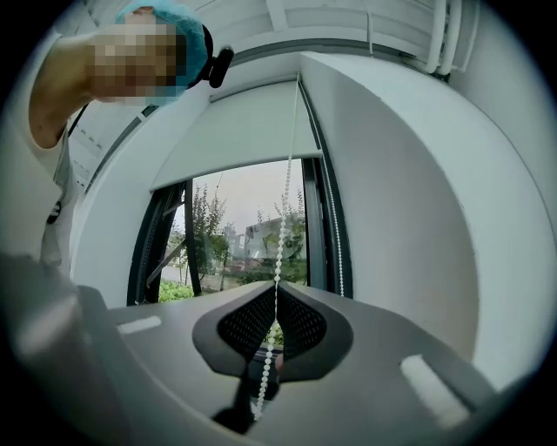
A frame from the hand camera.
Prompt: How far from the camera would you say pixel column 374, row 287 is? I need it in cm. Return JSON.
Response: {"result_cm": 14.3}

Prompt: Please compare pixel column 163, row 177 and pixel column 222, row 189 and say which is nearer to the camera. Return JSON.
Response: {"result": "pixel column 163, row 177"}

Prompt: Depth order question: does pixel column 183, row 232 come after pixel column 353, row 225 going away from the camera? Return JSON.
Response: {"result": true}

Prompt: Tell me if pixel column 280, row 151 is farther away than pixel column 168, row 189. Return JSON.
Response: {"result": false}

